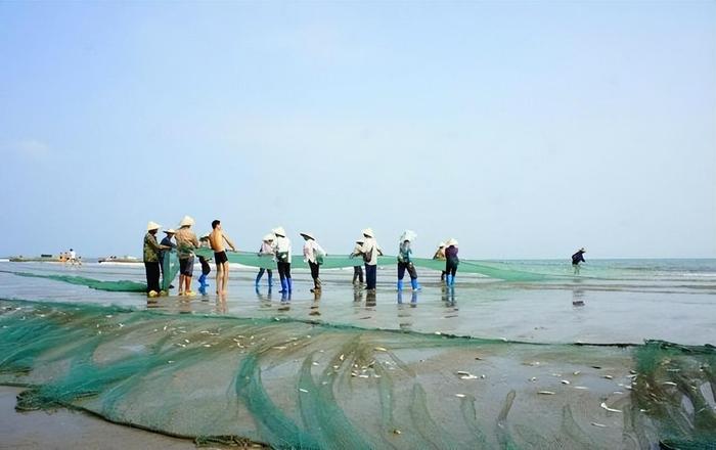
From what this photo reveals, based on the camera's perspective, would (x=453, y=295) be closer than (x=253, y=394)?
No

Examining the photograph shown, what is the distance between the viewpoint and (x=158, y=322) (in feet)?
25.3

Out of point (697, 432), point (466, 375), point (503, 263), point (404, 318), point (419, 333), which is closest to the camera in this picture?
point (697, 432)

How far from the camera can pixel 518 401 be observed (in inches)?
171

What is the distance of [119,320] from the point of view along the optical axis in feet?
25.7

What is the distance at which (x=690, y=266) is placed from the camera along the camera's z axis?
187ft

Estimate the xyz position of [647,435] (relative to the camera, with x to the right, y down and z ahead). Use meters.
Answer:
(1.75, 1.27, 3.49)

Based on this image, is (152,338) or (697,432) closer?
(697,432)

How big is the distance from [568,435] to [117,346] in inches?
196

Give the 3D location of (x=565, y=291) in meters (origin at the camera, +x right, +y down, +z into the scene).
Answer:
(6.10, 1.97, 17.03)

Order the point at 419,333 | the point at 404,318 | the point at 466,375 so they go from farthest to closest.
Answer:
the point at 404,318 > the point at 419,333 > the point at 466,375

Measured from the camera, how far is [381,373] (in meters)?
4.93

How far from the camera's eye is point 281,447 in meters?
3.37

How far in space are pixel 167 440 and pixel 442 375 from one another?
2.43 metres

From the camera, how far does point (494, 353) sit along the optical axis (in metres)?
5.86

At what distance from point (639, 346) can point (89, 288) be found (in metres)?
14.8

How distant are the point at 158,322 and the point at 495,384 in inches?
188

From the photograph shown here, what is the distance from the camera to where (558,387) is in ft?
15.5

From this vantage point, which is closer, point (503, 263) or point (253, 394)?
point (253, 394)

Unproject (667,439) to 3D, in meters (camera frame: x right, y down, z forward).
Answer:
(1.82, 1.26, 3.40)

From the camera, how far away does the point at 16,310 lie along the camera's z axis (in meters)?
9.57

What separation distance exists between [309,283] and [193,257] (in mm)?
8674

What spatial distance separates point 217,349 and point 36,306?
5.39m
